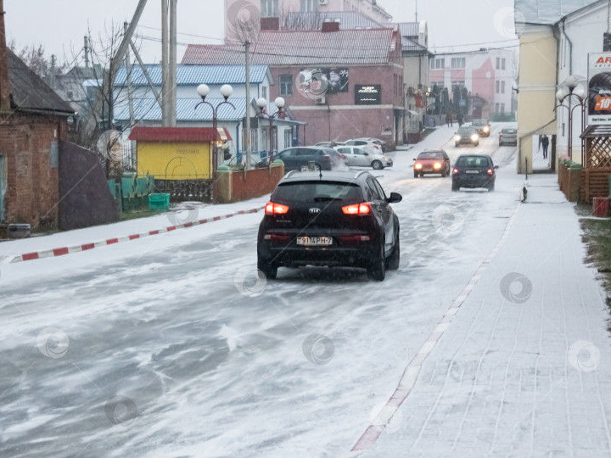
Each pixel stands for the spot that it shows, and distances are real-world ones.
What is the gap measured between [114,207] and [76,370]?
18.4 meters

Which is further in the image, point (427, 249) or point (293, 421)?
point (427, 249)

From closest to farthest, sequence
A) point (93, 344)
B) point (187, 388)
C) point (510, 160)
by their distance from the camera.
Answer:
1. point (187, 388)
2. point (93, 344)
3. point (510, 160)

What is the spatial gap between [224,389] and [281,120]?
6147 centimetres

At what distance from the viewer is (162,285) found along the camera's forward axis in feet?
50.1

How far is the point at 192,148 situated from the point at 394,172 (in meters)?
24.0

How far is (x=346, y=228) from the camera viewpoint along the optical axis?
49.5 ft

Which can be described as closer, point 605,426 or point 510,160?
point 605,426

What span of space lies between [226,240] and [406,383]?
47.9 feet

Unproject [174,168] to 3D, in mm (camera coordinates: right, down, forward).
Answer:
(-4490, -2078, 35847)

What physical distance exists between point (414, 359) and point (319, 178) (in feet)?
20.4

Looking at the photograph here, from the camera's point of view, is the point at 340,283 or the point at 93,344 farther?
the point at 340,283

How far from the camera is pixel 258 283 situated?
15.4m

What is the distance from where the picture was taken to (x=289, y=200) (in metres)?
15.4

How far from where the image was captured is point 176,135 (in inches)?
1389

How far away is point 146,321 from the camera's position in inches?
475

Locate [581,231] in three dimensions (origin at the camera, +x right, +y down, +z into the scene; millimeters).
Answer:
(6434, 49, 24448)

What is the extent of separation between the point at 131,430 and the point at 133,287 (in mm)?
7734

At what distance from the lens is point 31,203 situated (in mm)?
24178

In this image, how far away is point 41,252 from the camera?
19.5 m

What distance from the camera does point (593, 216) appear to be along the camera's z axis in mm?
28880

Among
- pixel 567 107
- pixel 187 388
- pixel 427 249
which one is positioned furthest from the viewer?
pixel 567 107

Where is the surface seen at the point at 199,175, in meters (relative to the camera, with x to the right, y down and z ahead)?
(-3.61, -1.84, 35.76)
